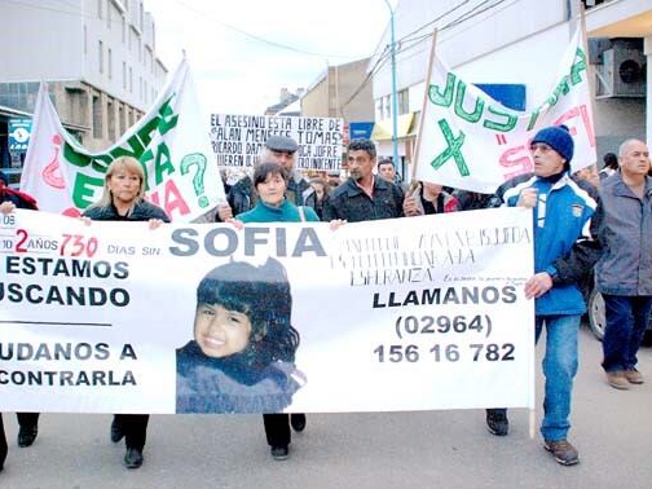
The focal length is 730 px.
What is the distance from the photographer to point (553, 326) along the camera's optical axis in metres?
4.48

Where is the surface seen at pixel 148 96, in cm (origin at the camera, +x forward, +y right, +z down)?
(7241, -1776, -1479)

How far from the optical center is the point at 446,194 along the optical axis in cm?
666

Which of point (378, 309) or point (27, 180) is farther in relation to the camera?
point (27, 180)

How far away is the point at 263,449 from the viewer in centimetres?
469

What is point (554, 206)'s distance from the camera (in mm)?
4476

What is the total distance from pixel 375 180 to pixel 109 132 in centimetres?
4806

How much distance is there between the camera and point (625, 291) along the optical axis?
6.06 m

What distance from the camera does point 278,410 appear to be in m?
4.27

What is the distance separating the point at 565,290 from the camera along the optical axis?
14.5 feet

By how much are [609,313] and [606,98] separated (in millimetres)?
12127

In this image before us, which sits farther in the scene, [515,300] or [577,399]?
[577,399]

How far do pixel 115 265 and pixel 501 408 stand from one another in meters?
2.47

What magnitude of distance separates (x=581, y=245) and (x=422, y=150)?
1776mm

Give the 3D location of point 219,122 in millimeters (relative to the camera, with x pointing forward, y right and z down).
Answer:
(10098, -1482, -1697)

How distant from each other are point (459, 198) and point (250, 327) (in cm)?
312

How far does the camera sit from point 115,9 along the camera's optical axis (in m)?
53.0

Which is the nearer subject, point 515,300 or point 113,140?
point 515,300

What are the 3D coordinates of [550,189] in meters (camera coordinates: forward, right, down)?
(4.51, 1.37, -0.34)

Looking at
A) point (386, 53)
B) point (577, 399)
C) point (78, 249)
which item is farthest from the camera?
point (386, 53)

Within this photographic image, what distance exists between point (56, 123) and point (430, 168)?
3.62m

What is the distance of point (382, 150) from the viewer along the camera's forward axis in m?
41.7

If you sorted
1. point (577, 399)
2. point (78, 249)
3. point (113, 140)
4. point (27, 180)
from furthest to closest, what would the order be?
point (113, 140)
point (27, 180)
point (577, 399)
point (78, 249)
